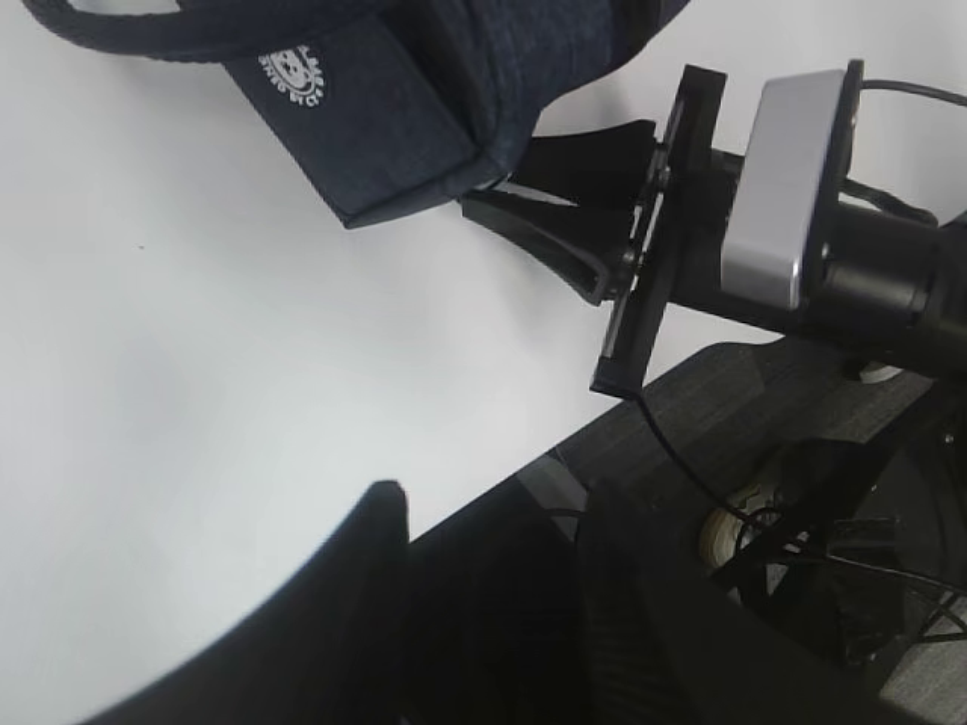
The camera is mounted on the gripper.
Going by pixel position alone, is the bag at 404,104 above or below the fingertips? above
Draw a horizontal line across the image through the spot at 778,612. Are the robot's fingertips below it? no
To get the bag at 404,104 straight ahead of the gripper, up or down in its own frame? up
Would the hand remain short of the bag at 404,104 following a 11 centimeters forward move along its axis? yes
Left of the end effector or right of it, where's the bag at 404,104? left
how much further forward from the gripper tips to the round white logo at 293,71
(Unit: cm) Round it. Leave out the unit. 19
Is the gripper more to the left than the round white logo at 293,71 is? no
